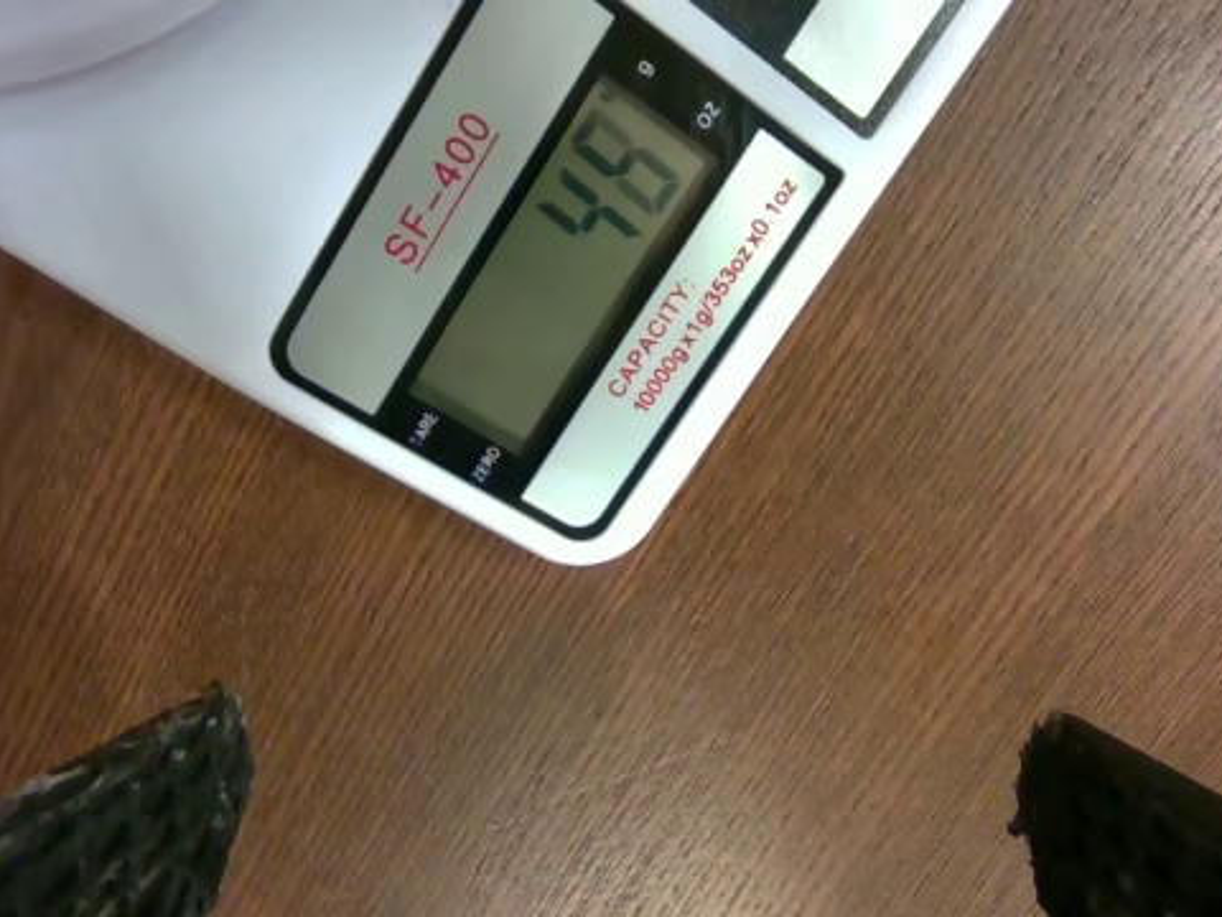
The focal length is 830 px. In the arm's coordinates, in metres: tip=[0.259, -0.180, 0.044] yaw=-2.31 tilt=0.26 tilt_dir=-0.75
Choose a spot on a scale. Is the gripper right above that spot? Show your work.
Scale: at (472, 217)
Going straight down, the gripper lands at: (646, 587)
Error right in the image: about -0.025 m
Error up in the image: about 0.063 m
Image right, in the arm's axes = (cos(yaw), sin(yaw)) = (cos(-2.31), sin(-2.31)) = (-0.674, -0.739)
Image up, in the arm's axes = (-sin(yaw), cos(yaw)) = (0.739, -0.674)
Move = error right * image right + error up * image up = -0.025 * (-0.674, -0.739) + 0.063 * (0.739, -0.674) = (0.063, -0.024) m
New position = tip + move = (0.259, -0.180) + (0.063, -0.024) = (0.322, -0.204) m
Length of the move = sqrt(0.063^2 + (-0.024)^2) = 0.067 m
Lined up (within 0.02 m)? 0.067 >= 0.02, so no
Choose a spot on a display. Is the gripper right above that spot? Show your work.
Display: at (607, 202)
Going straight down, the gripper lands at: (646, 587)
Error right in the image: about -0.006 m
Error up in the image: about 0.065 m
Image right, in the arm's axes = (cos(yaw), sin(yaw)) = (cos(-2.31), sin(-2.31)) = (-0.674, -0.739)
Image up, in the arm's axes = (-sin(yaw), cos(yaw)) = (0.739, -0.674)
Move = error right * image right + error up * image up = -0.006 * (-0.674, -0.739) + 0.065 * (0.739, -0.674) = (0.052, -0.039) m
New position = tip + move = (0.259, -0.180) + (0.052, -0.039) = (0.311, -0.219) m
Length of the move = sqrt(0.052^2 + (-0.039)^2) = 0.065 m
Lined up (within 0.02 m)? 0.065 >= 0.02, so no
